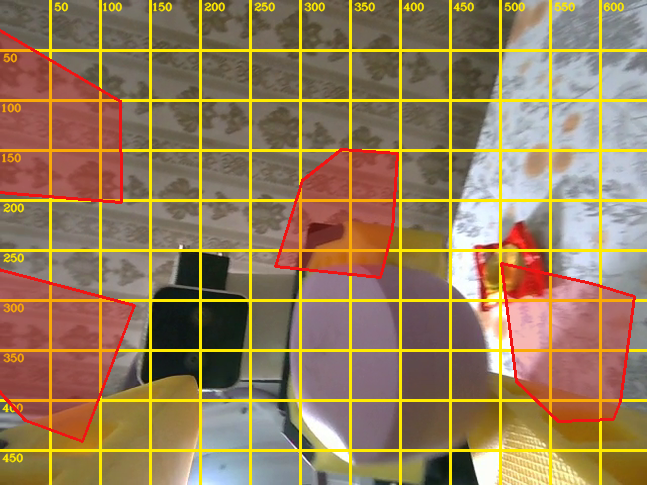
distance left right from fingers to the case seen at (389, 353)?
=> Roughly 0.4 inches right.
